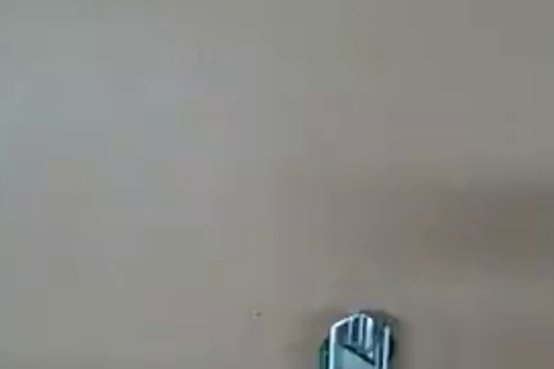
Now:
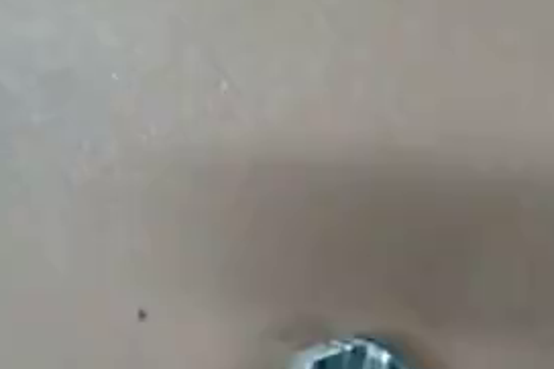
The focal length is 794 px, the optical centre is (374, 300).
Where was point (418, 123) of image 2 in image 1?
[394, 204]
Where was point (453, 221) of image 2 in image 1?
[416, 252]
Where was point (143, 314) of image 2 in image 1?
[258, 314]
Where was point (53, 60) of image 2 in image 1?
[207, 189]
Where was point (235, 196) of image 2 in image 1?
[304, 249]
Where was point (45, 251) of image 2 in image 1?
[208, 286]
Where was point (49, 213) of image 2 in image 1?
[209, 266]
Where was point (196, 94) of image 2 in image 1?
[280, 200]
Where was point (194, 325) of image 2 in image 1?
[287, 317]
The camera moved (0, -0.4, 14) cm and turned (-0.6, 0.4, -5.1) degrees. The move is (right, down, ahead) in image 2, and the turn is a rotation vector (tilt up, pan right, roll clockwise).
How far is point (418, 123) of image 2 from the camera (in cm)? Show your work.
Same point in image 1: (394, 204)
Lens distortion: small
With the camera's turn undone = (394, 204) rotated by (0.6, -0.4, 5.1) degrees = (397, 197)
Shift in y = 197 - 123 = 74 px
Pixels from centre = 197 - 300 = -103 px
Depth = (focal length * move down - pixels from centre * move ahead) / shift = (794 * (-0.4) - (-103) * 14) / 74 = (-317.6 - (-1442)) / 74 = 1124.4 / 74 = 15.2 cm
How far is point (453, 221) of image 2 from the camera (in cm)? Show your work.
Same point in image 1: (416, 252)
Lens distortion: small
With the camera's turn undone = (416, 252) rotated by (0.6, -0.4, 5.1) degrees = (415, 247)
Shift in x = 415 - 453 = -38 px
Pixels from centre = 415 - 374 = 41 px
Depth = (focal length * move right - pixels from centre * move ahead) / shift = (794 * 0 - 41 * 14) / (-38) = (0 - 574) / (-38) = -574 / (-38) = 15.1 cm
